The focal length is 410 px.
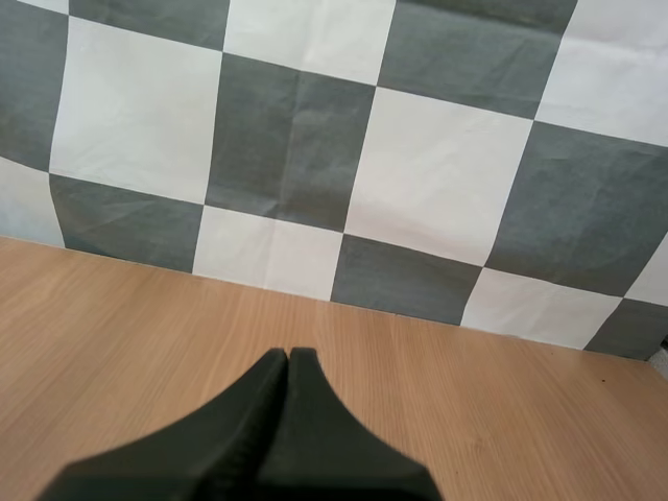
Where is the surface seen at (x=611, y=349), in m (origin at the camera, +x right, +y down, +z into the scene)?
(0.328, 0.113, 0.479)

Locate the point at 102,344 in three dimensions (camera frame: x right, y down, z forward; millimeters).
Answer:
(-191, 74, 327)

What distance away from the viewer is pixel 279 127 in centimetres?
41.7

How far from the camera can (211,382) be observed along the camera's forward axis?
0.319 m

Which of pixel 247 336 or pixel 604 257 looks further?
pixel 604 257

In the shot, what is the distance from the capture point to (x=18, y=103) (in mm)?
409

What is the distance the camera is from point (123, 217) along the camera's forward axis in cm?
43.8

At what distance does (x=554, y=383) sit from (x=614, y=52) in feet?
1.053

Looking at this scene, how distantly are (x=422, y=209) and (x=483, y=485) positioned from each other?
10.09 inches

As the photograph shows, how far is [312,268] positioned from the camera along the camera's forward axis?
1.503ft

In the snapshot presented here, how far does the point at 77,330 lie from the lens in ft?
1.100

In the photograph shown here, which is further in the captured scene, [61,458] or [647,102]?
[647,102]

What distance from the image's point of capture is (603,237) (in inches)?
16.21

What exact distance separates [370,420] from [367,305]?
0.537 ft

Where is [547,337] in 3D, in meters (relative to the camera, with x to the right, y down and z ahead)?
(0.249, 0.098, 0.474)

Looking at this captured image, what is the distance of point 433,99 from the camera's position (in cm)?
39.5

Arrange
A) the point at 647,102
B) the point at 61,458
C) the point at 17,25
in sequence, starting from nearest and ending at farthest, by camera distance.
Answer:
the point at 61,458
the point at 647,102
the point at 17,25

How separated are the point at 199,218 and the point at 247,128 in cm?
11.1

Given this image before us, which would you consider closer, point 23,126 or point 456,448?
point 456,448

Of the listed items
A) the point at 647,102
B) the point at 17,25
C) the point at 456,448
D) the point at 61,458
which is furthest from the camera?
the point at 17,25

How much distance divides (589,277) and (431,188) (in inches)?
7.76

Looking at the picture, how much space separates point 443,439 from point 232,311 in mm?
227

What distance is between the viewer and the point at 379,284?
0.460m
